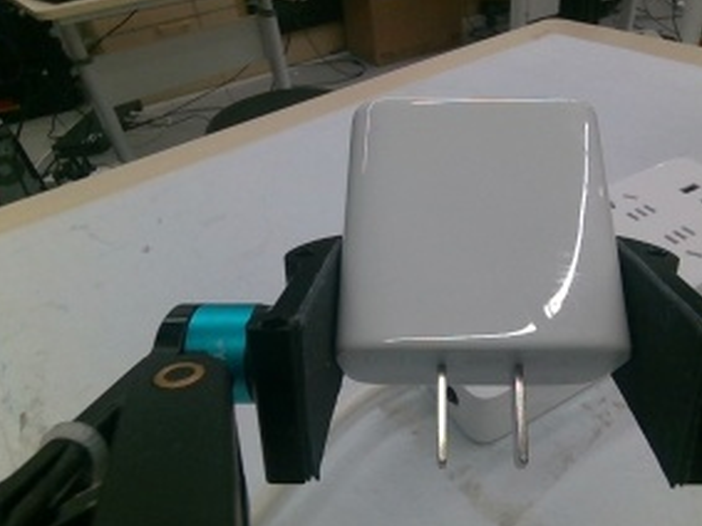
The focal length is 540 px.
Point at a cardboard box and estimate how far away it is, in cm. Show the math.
Position in the image: (403, 8)
Opposite edges: (346, 19), (460, 19)
Span in the image = 460 - 346 = 114 px
Real span: about 60.2 cm
Distance from the camera = focal length * real span / span in the image = 540 * 60.2 / 114 = 285.2 cm
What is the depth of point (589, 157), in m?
0.11
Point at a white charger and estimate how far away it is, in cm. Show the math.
Position in the image: (482, 291)
Opposite edges: (341, 282), (618, 282)
Span in the image = 618 - 341 = 277 px
Real span: about 5.0 cm
Distance from the camera = focal length * real span / span in the image = 540 * 5.0 / 277 = 9.7 cm
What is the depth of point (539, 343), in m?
0.09
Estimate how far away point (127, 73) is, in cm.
166.6
